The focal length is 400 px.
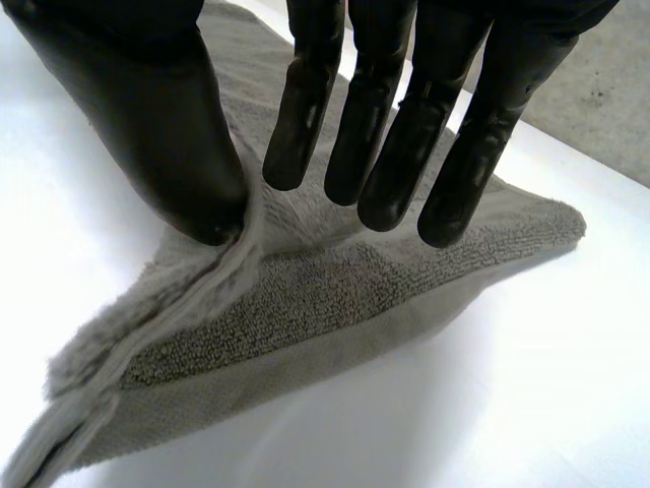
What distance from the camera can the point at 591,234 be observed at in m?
0.419

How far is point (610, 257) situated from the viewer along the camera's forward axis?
40.0cm

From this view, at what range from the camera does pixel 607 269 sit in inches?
15.24

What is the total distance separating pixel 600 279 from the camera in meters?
0.375

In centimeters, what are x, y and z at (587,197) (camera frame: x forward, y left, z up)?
(47.0, -31.5, 5.1)

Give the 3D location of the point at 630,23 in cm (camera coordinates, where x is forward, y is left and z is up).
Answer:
(51.8, -40.2, 28.2)

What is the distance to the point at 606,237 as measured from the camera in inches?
16.53

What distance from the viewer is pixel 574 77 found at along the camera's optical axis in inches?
22.63

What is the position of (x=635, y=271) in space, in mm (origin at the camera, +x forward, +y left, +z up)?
(393, -312, -31)

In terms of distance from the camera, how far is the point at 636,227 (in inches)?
17.31

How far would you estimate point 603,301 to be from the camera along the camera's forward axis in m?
0.353

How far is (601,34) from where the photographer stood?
0.539 m
